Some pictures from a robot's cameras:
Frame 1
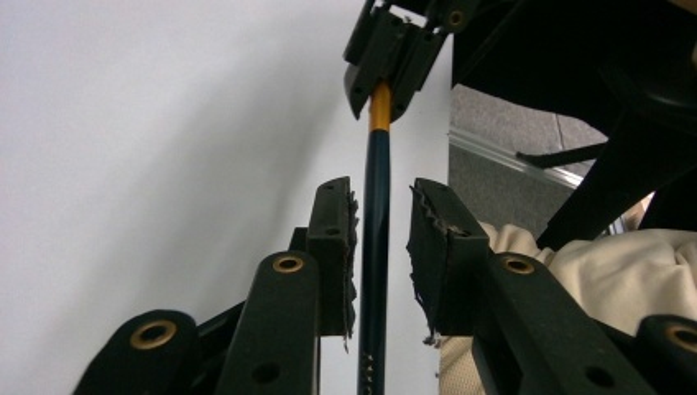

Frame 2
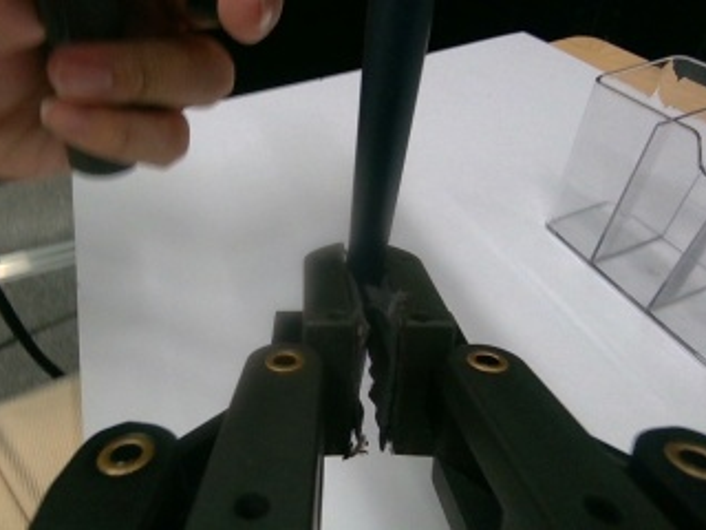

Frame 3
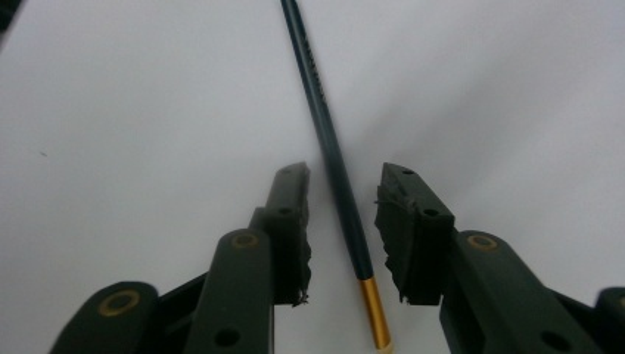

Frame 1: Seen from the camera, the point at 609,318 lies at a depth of 246 mm.
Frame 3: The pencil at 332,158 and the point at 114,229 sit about 93 mm from each other.
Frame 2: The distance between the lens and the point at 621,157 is 263 mm.
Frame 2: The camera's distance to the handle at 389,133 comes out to 77 mm.
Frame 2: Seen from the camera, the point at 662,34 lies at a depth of 1302 mm.
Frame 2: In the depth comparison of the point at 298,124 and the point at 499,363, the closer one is the point at 499,363.
